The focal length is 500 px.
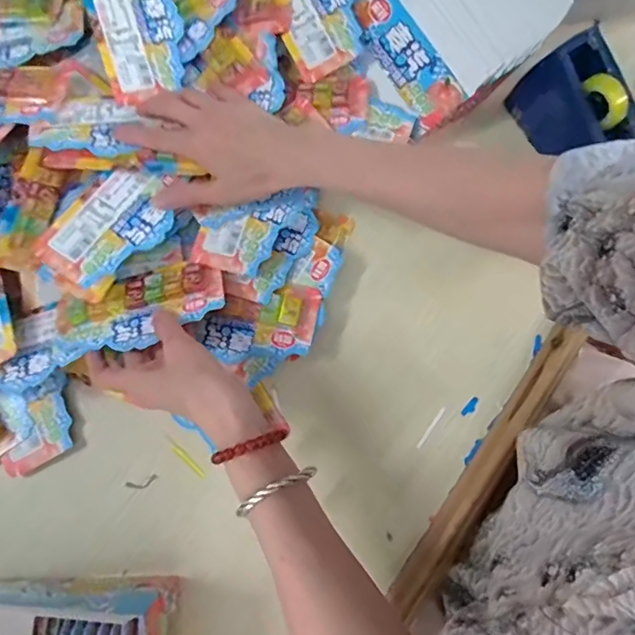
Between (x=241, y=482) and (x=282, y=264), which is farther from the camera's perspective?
(x=282, y=264)

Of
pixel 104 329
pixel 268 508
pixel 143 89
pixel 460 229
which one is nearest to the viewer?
pixel 268 508

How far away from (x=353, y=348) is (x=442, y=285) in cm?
10.1

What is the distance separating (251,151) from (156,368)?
0.607 ft

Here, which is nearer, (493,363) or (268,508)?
(268,508)

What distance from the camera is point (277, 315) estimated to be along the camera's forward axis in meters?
0.43

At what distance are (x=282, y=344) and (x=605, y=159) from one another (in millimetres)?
272

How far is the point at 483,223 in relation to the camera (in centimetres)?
36.3

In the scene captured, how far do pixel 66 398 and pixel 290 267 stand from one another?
9.10 inches

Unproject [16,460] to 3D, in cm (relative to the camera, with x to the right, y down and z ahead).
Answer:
(-26.1, 12.4, 43.5)

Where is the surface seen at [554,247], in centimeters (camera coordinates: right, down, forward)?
(14.4, -4.2, 30.8)

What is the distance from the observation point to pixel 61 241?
16.26 inches

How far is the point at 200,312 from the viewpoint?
41.2cm

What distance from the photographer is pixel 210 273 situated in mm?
432

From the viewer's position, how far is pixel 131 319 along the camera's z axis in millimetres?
422

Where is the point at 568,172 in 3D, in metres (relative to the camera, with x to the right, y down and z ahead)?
(0.158, -0.091, 0.318)

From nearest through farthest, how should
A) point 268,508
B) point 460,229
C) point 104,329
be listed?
point 268,508
point 460,229
point 104,329

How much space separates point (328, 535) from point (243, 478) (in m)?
0.07

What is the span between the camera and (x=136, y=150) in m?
0.44

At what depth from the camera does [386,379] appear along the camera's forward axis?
459mm

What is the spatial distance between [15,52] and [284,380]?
403mm

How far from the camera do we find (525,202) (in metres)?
0.34
